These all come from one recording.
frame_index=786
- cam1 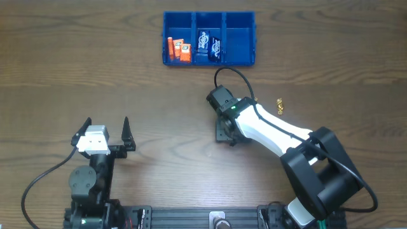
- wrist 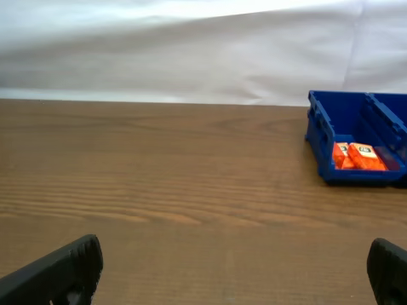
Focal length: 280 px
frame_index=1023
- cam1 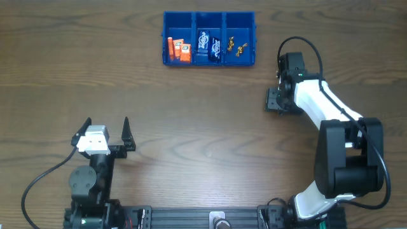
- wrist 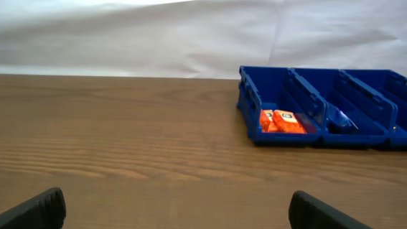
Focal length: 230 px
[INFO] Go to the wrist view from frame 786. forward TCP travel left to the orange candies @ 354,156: 28.1cm
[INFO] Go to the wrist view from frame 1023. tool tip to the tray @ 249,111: 32.9cm
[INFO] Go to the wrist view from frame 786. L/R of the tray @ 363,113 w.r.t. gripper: Right
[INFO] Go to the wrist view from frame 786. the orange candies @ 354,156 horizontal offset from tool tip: Right by 15.7cm
